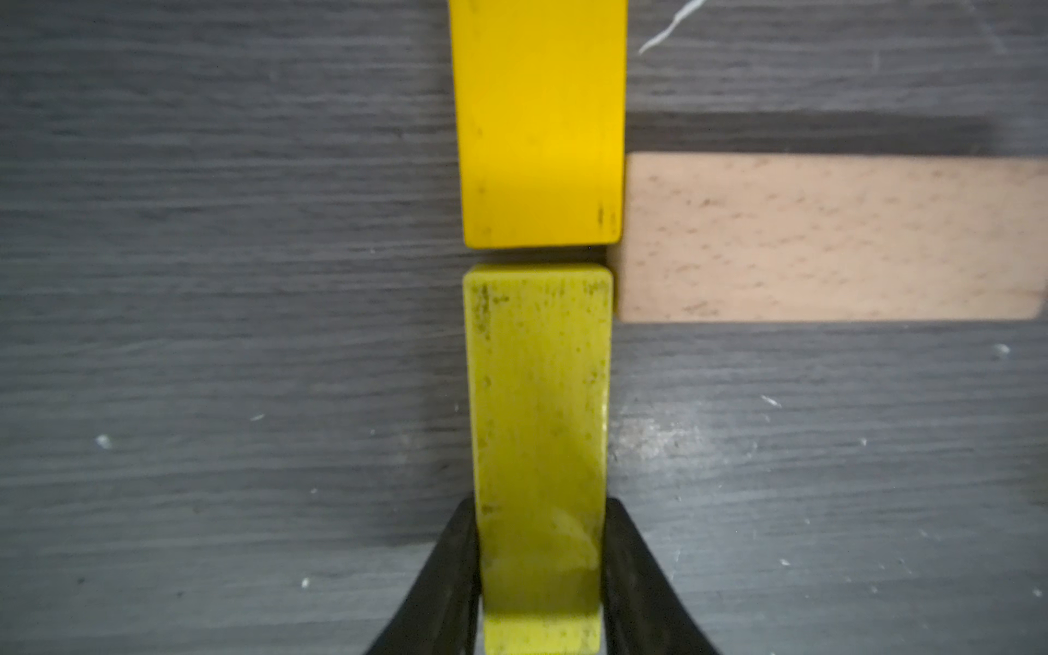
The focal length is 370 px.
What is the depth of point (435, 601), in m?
0.062
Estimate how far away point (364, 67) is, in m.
0.068
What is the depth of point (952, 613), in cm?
10.9
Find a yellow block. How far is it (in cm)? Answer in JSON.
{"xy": [536, 310], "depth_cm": 6.5}
